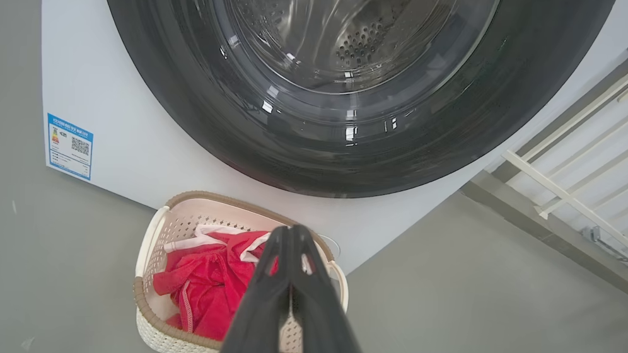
**Question:** what depth is the spot at (156,269) at
Answer in a sentence.
**Answer:** In this image, the depth of the spot at (156,269) is roughly 41.4 cm.

**Question:** Find the distance between the spot at (289,141) and the spot at (467,7). Answer in a sentence.
**Answer:** A string stretched from the spot at (289,141) to the spot at (467,7) would measure 24.1 cm.

**Question:** Compute the depth of the spot at (311,145) in camera coordinates. Tell me briefly.
**Answer:** The spot at (311,145) sits 40.3 cm from the camera.

**Question:** I want the one farther from the camera, the spot at (82,86) or the spot at (600,9). Answer in a sentence.
**Answer:** Of the spot at (82,86) and the spot at (600,9), the more remote from the camera is the spot at (82,86).

**Question:** Judge whether the spot at (289,141) lies more than 30 cm away from the camera. (Y/N)
**Answer:** Y

